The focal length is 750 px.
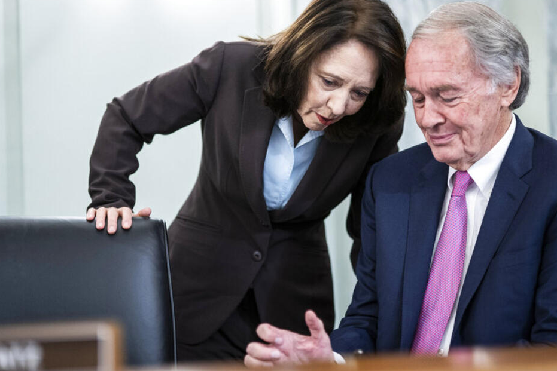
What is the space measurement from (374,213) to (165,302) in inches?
22.5

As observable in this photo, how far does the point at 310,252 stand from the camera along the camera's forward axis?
2.11 metres

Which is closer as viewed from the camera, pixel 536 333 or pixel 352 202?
pixel 536 333

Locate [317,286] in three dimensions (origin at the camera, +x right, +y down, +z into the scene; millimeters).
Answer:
(110, 286, 2124)

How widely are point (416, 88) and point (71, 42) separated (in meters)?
2.39

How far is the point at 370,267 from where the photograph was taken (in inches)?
68.3

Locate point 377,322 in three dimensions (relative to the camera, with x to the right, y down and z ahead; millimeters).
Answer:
(222, 308, 1681)

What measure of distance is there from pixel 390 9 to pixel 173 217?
211 centimetres

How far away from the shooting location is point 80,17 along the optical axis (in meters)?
3.57

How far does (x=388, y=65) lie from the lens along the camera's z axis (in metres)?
1.80

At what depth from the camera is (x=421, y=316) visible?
5.17ft

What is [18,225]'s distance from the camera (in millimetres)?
1406

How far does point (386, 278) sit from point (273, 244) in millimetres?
447

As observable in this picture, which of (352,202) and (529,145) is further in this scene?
(352,202)

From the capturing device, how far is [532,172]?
1581 mm

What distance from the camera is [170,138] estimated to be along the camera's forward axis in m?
3.65

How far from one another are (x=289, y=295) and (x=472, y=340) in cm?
62

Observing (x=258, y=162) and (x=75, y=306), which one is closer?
(x=75, y=306)

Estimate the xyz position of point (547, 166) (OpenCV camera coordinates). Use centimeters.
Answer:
(56, -4, 158)

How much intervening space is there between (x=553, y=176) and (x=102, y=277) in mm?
928

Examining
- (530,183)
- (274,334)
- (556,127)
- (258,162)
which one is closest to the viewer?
(274,334)

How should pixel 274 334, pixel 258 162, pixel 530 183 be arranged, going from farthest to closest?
pixel 258 162 > pixel 530 183 > pixel 274 334

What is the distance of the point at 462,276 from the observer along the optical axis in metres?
1.57
